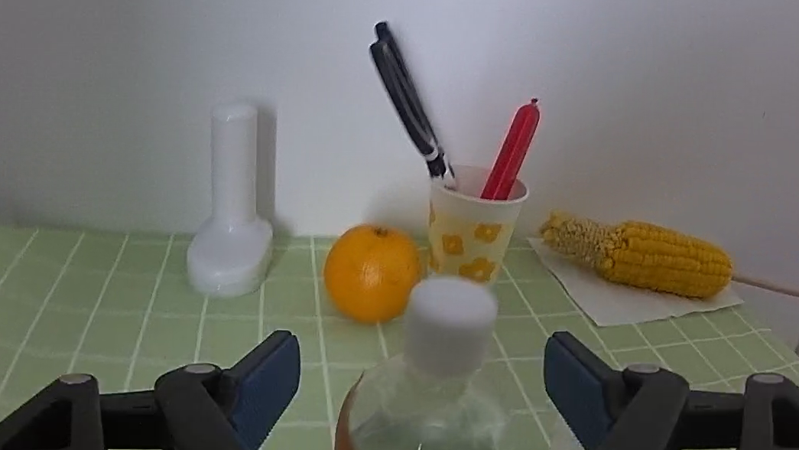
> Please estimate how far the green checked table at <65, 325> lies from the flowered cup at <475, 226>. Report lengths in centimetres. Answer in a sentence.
The distance from the green checked table at <65, 325> to the flowered cup at <475, 226> is 27.0 cm.
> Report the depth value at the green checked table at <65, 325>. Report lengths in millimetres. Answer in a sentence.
Seen from the camera, the green checked table at <65, 325> lies at a depth of 285 mm.
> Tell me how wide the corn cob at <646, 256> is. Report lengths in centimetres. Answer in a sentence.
The span of the corn cob at <646, 256> from edge to edge is 5.4 cm.
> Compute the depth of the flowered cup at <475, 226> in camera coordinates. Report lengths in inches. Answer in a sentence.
Measured from the camera, the flowered cup at <475, 226> is 14.7 in away.
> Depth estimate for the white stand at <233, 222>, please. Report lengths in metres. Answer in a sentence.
Relative to the camera, the white stand at <233, 222> sits at a depth of 0.375 m.
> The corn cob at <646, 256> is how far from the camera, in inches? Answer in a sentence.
The corn cob at <646, 256> has a depth from the camera of 16.7 in.
